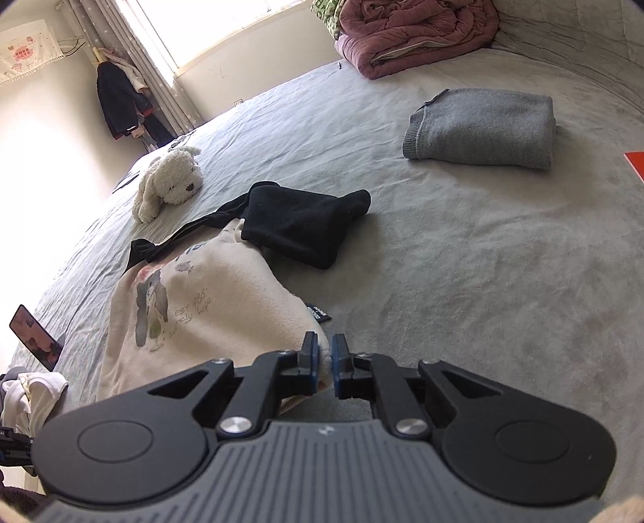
distance camera the rolled pink quilt at 414,31
I need it in inches. Roughly is fine. Reply in plain English. Answer: The distance from the camera to the rolled pink quilt at 414,31 comes out to 25 in.
Identify the one closer to the camera: the black garment at 298,225 or the surface at 142,209. Reply in plain English. Answer: Of the black garment at 298,225 and the surface at 142,209, the lower depth value goes to the black garment at 298,225.
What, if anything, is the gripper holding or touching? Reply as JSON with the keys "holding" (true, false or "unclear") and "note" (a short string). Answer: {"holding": "unclear", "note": "The fingertips are nearly closed right by the edge of the cream garment, but whether they grip it can't be seen clearly."}
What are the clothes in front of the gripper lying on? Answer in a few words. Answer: A bed with a grey sheet
Could you check which is nearer to the camera, the white plush dog at 169,181 or the folded grey sweater at 483,128? Reply in plain English. Answer: Between the white plush dog at 169,181 and the folded grey sweater at 483,128, the lens is nearest to the folded grey sweater.
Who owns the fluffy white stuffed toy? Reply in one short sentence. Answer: The photo can't tell me who owns the stuffed toy.
how far away is the surface at 210,42 from the camera in this shot
I need it in inches. Roughly is fine. Reply in plain English. Answer: Measured from the camera, the surface at 210,42 is 75 in away.
